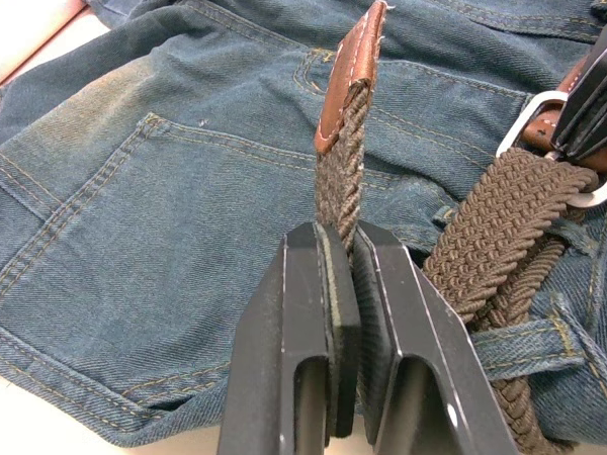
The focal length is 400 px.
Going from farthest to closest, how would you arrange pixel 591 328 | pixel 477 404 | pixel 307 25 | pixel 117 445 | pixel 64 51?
pixel 64 51 > pixel 307 25 > pixel 117 445 > pixel 591 328 > pixel 477 404

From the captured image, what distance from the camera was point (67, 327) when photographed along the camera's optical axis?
7.26 inches

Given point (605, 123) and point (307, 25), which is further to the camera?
point (307, 25)

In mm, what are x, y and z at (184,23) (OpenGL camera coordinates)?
(-92, 157, -307)

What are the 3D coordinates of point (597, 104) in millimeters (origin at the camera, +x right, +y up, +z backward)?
(108, 45, -144)

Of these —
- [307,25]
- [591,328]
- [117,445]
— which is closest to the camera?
[591,328]

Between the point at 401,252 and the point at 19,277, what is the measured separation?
0.669ft

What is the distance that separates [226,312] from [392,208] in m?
0.08

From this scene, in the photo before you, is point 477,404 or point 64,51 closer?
point 477,404

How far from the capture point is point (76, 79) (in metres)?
0.32

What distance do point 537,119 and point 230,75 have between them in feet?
0.63

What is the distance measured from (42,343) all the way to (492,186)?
0.667 feet

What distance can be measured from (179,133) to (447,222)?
0.563ft

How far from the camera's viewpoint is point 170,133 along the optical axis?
249 mm

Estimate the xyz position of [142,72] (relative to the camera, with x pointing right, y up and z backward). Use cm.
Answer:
(-11.3, 10.9, -27.9)

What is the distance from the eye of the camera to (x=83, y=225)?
0.21 m

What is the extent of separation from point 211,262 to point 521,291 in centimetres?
13.0

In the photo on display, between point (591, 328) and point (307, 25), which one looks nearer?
point (591, 328)

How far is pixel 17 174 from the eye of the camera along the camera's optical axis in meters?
0.23

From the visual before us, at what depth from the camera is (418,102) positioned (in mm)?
210

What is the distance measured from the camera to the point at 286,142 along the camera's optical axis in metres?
0.22

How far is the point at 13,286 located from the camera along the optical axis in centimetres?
19.6

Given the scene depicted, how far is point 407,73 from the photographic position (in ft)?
0.73
